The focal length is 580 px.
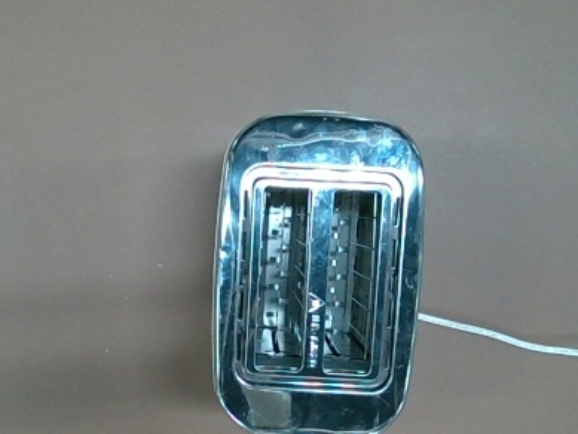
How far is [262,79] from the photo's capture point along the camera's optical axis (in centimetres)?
60.6

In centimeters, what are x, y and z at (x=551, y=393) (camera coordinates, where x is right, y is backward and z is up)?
(28.2, -62.7, -19.0)

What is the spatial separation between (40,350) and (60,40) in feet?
1.077

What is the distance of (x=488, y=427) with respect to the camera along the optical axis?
0.623m

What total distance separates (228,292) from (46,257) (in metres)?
0.272

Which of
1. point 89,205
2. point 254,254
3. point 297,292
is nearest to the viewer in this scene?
point 254,254

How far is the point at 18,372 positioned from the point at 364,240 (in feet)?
1.334

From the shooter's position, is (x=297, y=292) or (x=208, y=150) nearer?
(x=297, y=292)

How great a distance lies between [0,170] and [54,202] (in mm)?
66

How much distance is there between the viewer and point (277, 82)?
1.992 ft

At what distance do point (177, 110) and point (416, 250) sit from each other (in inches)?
11.82

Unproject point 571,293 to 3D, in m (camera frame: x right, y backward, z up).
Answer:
(0.298, -0.627, -0.082)

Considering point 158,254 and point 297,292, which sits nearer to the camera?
point 297,292

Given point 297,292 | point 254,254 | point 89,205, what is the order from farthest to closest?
point 89,205 → point 297,292 → point 254,254

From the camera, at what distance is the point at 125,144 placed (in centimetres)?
59.8

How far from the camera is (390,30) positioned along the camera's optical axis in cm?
61.3

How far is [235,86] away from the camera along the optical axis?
60.5 centimetres

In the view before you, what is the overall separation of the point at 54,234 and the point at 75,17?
22.7 cm

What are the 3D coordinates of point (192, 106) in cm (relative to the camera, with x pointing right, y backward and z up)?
(-10.1, -60.2, 11.5)

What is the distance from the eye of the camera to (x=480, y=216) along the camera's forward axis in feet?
2.037

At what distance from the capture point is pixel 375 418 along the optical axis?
432mm

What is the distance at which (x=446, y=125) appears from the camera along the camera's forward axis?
0.618 metres

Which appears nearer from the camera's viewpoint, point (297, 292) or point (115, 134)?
point (297, 292)
